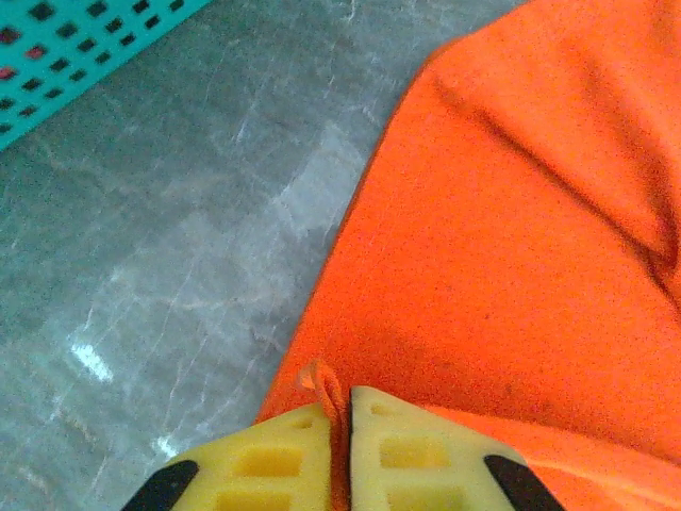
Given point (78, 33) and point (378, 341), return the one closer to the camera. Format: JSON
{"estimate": "point (78, 33)"}

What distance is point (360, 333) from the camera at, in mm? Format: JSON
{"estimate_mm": 165}

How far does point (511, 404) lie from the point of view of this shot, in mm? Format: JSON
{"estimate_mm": 166}

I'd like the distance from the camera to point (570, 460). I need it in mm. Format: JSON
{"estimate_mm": 156}

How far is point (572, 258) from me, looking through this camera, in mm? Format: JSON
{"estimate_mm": 168}

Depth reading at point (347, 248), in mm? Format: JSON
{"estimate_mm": 165}

